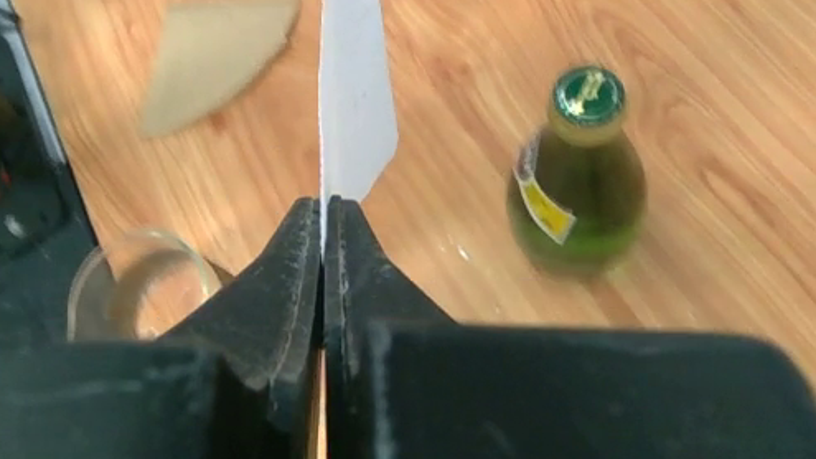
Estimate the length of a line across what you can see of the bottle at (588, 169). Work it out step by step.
Actual size ≈ 5.4 cm
Endpoints: (515, 169), (642, 169)
Size in pixels = 642 - 515 = 127 px
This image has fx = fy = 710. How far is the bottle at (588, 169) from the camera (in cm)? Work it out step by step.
Depth = focal length * actual size / size in pixels = 710 * 5.4 / 127 = 30.2 cm
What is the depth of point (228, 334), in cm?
8.0
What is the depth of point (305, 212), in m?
0.13
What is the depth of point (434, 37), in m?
0.49
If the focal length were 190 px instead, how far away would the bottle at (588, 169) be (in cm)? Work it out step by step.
Depth = focal length * actual size / size in pixels = 190 * 5.4 / 127 = 8.1 cm
